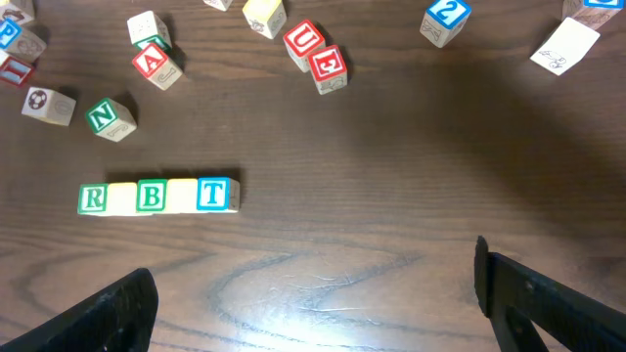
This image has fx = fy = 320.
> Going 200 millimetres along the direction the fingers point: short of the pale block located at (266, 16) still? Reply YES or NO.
YES
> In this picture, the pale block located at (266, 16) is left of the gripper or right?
Looks like left.
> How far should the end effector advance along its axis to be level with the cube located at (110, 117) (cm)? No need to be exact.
Approximately 23 centimetres.
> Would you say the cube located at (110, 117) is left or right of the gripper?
It's left for the cube located at (110, 117).
